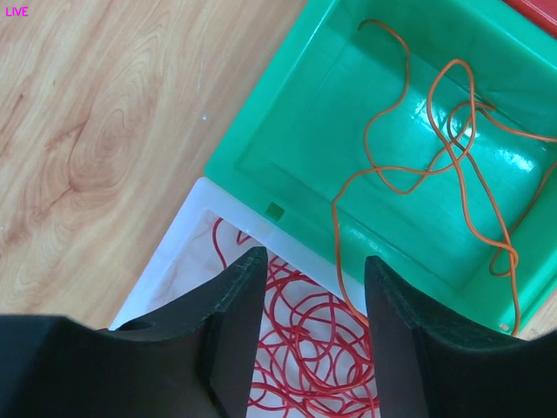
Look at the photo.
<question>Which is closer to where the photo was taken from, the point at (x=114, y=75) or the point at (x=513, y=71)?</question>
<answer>Between the point at (x=513, y=71) and the point at (x=114, y=75), the nearer to the camera turns out to be the point at (x=513, y=71).</answer>
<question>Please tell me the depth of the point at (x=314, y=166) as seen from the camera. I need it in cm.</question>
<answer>In this image, the depth of the point at (x=314, y=166) is roughly 22.7 cm.</answer>
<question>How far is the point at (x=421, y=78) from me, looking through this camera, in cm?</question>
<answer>The camera is separated from the point at (x=421, y=78) by 20.9 cm.</answer>
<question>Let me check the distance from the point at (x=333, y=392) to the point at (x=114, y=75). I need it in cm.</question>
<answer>Going straight from the point at (x=333, y=392) to the point at (x=114, y=75) covers 24.1 cm.</answer>
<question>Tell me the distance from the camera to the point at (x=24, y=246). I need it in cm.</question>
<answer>Seen from the camera, the point at (x=24, y=246) lies at a depth of 27.6 cm.</answer>
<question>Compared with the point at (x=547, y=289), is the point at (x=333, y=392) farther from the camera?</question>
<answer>Yes</answer>
